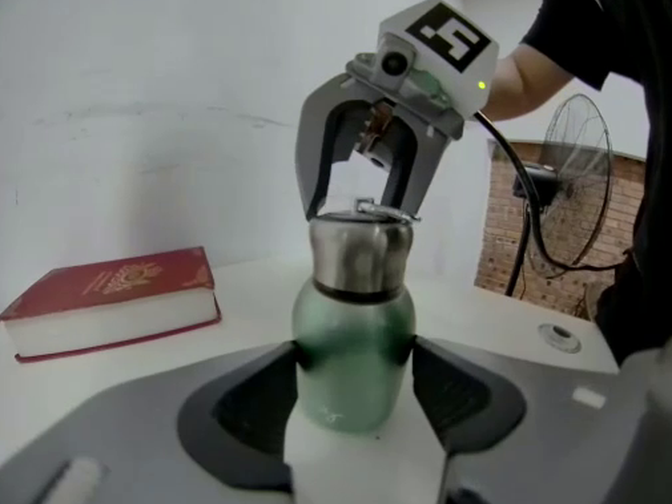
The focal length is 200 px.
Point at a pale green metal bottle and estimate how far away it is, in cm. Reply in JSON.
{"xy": [353, 311], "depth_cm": 7.7}
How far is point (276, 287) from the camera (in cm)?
30.3
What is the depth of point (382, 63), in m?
0.106
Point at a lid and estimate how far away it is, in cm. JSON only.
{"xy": [362, 248], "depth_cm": 7.4}
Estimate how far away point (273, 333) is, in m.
0.206
